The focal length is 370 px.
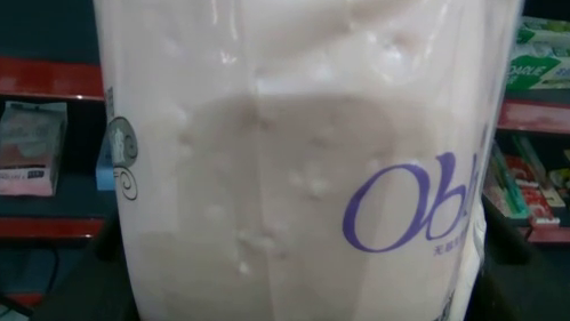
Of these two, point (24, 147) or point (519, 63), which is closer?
point (519, 63)

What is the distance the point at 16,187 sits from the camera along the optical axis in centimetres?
68.0

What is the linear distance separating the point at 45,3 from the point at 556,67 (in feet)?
2.086

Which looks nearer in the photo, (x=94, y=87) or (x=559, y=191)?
(x=94, y=87)

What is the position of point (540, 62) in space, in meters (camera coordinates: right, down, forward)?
(0.322, -0.124, 0.489)

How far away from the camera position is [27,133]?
2.392 ft

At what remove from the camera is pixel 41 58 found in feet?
1.210

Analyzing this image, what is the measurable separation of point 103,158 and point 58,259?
480mm

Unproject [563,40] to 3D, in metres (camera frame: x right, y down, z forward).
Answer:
(0.380, -0.164, 0.532)

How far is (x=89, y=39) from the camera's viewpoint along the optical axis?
1.300ft

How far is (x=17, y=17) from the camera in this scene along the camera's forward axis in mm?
392

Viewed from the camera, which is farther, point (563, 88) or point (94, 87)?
point (563, 88)

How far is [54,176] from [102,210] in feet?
0.371

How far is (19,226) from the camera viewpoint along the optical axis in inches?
27.10

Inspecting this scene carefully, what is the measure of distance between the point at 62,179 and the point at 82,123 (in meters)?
0.138

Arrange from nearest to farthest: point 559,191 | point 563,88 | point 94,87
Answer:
point 94,87, point 563,88, point 559,191

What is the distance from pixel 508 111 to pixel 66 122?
80.2cm

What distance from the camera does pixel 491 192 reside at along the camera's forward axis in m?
0.911

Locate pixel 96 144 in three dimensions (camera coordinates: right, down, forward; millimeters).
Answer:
(-408, -34, 785)

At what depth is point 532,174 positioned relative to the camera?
0.994m

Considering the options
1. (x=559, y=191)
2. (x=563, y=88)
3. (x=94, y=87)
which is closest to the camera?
(x=94, y=87)

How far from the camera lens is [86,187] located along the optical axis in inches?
28.83

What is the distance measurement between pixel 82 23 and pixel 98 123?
44.3 cm
